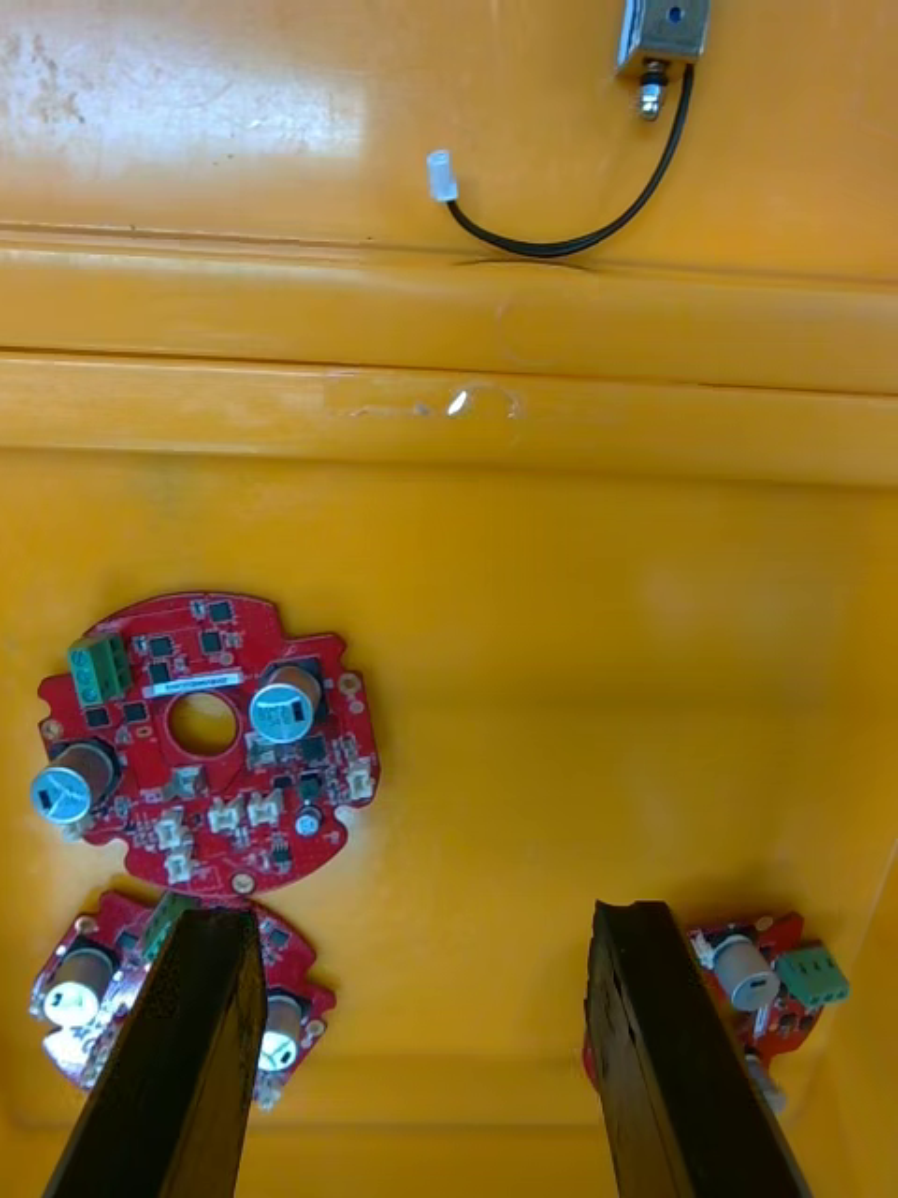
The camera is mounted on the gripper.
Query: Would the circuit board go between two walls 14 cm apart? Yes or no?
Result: yes
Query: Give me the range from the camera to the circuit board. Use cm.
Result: I'd estimate 20.6 cm.
